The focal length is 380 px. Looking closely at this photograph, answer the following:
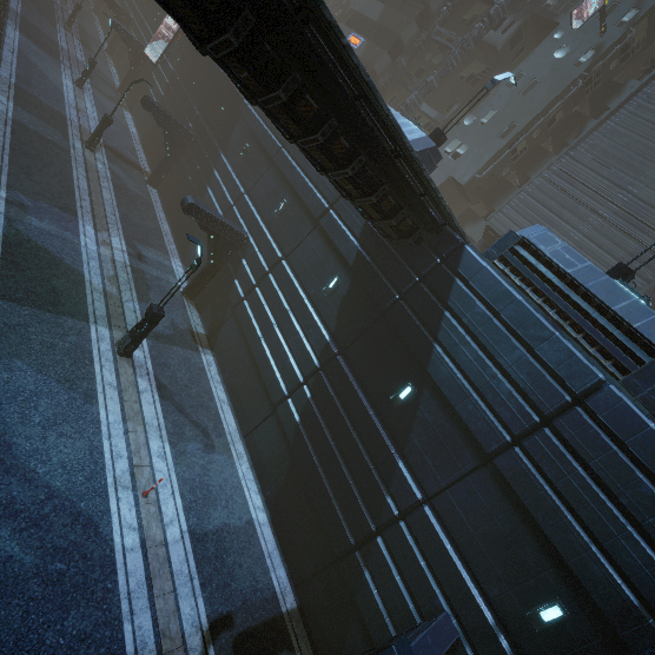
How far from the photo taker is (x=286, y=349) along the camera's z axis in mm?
16152

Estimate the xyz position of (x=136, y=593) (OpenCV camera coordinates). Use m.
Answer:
(-4.85, 6.75, 9.47)

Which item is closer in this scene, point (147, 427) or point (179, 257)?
point (147, 427)

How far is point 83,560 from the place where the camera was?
30.0 ft

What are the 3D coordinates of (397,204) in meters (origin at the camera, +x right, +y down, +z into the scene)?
(2.25, -3.91, 12.08)

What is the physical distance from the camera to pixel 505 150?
2724cm

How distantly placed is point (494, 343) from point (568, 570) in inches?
235

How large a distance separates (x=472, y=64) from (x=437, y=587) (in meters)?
38.0

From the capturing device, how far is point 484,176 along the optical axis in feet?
92.7

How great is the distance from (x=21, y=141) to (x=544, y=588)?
28262mm

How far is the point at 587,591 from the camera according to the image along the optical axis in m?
8.49

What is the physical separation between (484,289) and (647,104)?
19.1 meters

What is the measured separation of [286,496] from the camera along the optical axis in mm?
14262

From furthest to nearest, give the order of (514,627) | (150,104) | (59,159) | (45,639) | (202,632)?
(150,104) → (59,159) → (202,632) → (514,627) → (45,639)

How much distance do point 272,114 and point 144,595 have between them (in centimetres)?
1236

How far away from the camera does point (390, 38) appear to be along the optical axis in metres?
32.8

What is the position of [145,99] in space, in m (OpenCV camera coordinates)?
(-11.26, -14.10, 23.94)

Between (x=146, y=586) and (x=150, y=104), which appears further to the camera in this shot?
(x=150, y=104)

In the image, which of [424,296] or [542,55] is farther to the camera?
[542,55]

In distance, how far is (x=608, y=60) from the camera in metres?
25.3

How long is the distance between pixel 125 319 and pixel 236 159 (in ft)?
40.7

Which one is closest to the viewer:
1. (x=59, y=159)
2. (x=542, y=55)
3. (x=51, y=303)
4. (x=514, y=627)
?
(x=514, y=627)

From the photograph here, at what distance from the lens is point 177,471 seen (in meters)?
12.8
